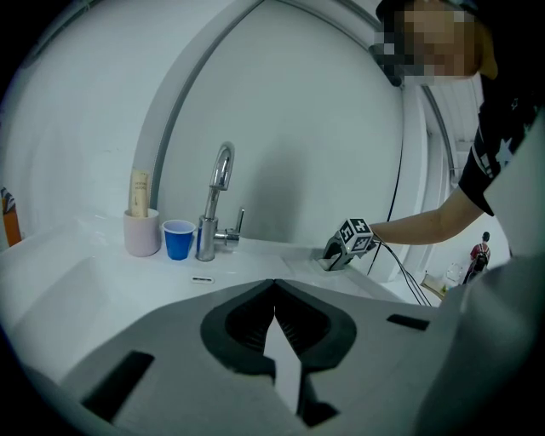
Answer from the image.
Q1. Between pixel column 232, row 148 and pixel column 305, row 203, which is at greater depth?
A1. pixel column 305, row 203

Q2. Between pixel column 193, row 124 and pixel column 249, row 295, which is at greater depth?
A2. pixel column 193, row 124

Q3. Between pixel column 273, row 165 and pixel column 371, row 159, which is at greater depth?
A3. pixel column 371, row 159

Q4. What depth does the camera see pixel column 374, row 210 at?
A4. 77.3 centimetres

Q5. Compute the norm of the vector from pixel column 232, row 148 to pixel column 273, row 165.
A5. 31.1 centimetres

